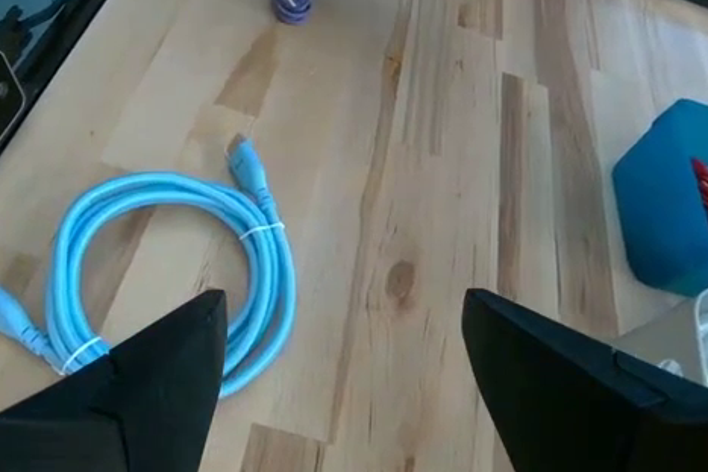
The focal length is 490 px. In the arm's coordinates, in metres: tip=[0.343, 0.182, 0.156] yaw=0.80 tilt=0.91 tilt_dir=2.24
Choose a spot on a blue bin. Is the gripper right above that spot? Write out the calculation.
Blue bin: at (679, 260)
Where the gripper would land: (274, 423)
Offset right in the image ≈ 0.252 m
Offset up in the image ≈ 0.100 m
Image right, in the arm's axes = (cos(yaw), sin(yaw)) = (cos(0.80), sin(0.80)) = (0.697, 0.717)
Image up, in the arm's axes = (-sin(yaw), cos(yaw)) = (-0.717, 0.697)
Move = offset right × image right + offset up × image up = 0.252 × (0.697, 0.717) + 0.100 × (-0.717, 0.697) = (0.104, 0.250) m
New position = tip + move = (0.343, 0.182) + (0.104, 0.250) = (0.447, 0.432) m
Length of the move = √(0.104² + 0.250²) = 0.271 m
Lined up (within 0.02 m)? 0.271 ≥ 0.02, so no
